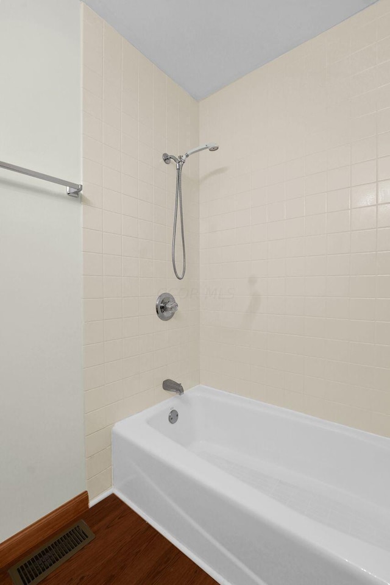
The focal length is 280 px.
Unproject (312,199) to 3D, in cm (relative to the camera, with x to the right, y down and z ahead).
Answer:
(66, -52, 158)

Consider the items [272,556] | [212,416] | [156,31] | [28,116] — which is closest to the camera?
[272,556]

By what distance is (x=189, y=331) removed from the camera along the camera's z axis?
204cm

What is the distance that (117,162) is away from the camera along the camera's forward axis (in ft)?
5.11

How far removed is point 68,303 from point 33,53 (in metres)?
1.10

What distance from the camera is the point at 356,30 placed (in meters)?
1.43

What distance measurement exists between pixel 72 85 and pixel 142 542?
213 centimetres

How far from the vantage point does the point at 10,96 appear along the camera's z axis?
45.1 inches

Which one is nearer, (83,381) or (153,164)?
(83,381)

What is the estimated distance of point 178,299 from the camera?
1.95 metres

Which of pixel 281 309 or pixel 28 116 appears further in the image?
pixel 281 309

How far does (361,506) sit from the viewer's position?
1.36m

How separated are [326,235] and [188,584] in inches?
65.6

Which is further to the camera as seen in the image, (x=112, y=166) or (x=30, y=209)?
(x=112, y=166)

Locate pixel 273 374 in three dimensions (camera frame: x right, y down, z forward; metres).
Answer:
(0.49, 0.51, 1.75)

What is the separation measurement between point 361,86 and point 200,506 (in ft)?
6.81

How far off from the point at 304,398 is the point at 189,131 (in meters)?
1.93

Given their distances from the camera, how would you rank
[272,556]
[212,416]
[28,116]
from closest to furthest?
1. [272,556]
2. [28,116]
3. [212,416]

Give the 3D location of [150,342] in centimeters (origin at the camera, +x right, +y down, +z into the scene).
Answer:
(-28, 31, 175)

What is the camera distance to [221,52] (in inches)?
65.2

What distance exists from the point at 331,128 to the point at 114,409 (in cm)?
192

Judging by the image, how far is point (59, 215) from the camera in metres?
1.31

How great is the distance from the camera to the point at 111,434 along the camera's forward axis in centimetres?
153
